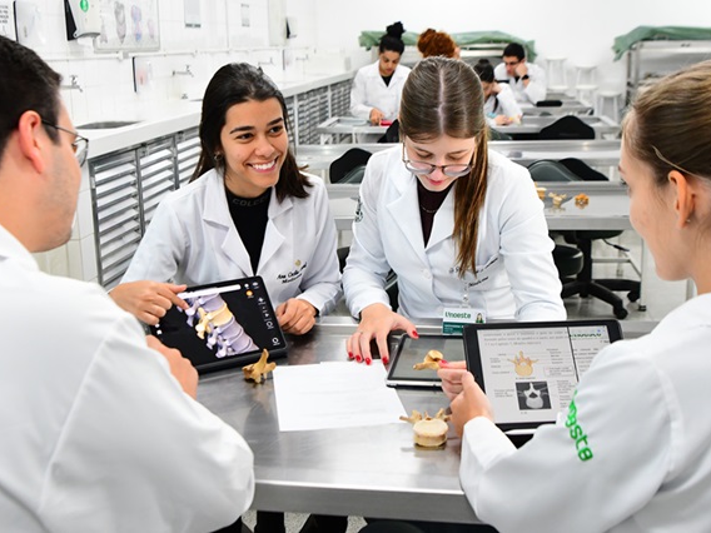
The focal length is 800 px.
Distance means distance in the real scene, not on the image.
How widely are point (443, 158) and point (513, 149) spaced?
3.06 meters

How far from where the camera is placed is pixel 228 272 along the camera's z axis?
2.19 m

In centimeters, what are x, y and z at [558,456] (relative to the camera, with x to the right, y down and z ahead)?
(27, 25, 106)

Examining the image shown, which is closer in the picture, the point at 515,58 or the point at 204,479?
the point at 204,479

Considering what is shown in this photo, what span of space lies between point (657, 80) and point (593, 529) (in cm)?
63

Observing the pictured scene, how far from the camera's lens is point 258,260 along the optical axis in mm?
2230

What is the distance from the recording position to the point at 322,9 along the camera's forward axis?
1085 cm

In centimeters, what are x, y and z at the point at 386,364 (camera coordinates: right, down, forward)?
(6, 21, 170)

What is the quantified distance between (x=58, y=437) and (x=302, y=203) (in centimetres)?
147

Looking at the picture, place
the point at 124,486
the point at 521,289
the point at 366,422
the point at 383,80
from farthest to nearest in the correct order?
the point at 383,80
the point at 521,289
the point at 366,422
the point at 124,486

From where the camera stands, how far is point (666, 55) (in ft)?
33.1

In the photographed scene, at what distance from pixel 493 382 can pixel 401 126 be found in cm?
87

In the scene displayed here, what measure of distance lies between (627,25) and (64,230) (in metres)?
10.5

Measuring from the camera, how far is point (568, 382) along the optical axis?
142 cm

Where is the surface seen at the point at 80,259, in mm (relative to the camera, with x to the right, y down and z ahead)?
(-1005, -25, 2928)

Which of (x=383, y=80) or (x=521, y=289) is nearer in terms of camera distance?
(x=521, y=289)

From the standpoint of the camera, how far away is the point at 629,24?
34.0 ft

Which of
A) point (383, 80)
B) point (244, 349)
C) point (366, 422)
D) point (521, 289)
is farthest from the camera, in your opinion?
point (383, 80)

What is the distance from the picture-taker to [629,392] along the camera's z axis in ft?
3.21

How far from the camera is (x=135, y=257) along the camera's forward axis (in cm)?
220

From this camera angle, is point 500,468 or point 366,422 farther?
point 366,422

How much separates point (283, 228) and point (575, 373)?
108cm

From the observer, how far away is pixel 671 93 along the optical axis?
1078mm
